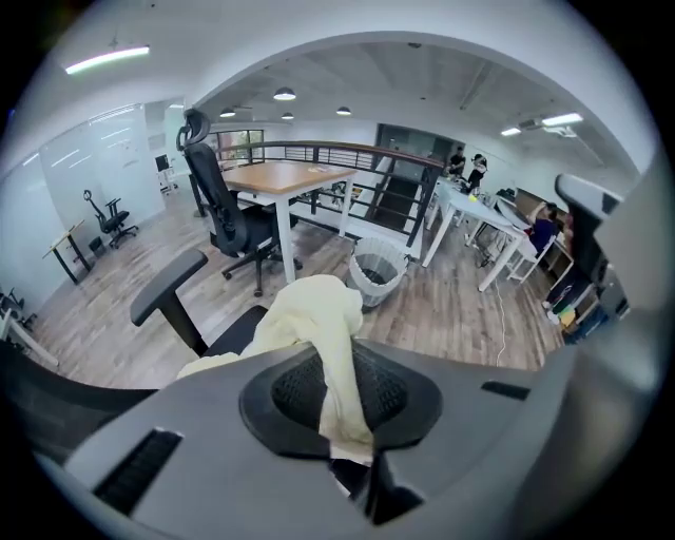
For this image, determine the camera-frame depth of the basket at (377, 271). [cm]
Its depth is about 122.0 cm.
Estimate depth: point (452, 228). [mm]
2568 mm.
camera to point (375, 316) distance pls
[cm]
106.4 cm.
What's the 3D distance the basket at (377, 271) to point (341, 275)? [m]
Estimated: 0.309 m.
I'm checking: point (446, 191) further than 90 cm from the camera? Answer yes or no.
Yes
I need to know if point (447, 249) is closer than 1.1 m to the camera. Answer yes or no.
No
